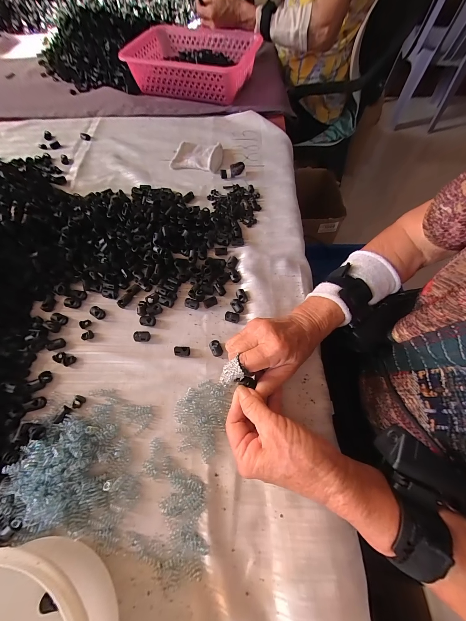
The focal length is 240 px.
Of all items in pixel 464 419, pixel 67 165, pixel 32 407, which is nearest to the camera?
pixel 464 419

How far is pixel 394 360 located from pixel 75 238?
47.6 centimetres

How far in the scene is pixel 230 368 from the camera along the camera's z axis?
9.92 inches

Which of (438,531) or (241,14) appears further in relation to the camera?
(241,14)

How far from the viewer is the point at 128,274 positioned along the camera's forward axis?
1.164ft

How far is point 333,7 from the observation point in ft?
1.251

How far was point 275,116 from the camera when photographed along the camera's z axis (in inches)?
18.36

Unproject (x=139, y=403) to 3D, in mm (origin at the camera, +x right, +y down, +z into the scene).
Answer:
(-112, 112, 285)

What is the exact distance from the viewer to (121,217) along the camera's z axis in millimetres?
387

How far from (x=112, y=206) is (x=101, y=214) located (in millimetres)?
26

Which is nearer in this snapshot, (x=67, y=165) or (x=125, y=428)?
(x=125, y=428)

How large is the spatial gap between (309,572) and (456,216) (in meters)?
0.352

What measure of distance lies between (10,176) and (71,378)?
0.356 metres

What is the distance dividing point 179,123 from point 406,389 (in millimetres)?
623

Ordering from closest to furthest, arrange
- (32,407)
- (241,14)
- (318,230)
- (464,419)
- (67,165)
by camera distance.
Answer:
(464,419), (32,407), (241,14), (67,165), (318,230)

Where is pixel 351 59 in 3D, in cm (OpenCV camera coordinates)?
(25.8, -54.8, 52.1)

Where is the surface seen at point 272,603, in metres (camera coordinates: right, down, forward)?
(0.035, 0.258, 0.210)

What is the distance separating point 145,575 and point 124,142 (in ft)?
2.195

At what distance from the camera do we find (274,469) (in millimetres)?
198

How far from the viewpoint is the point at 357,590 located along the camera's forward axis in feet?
0.699

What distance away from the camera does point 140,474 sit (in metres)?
0.252

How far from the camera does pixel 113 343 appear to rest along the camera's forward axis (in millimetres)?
318

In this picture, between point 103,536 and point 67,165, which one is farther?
point 67,165
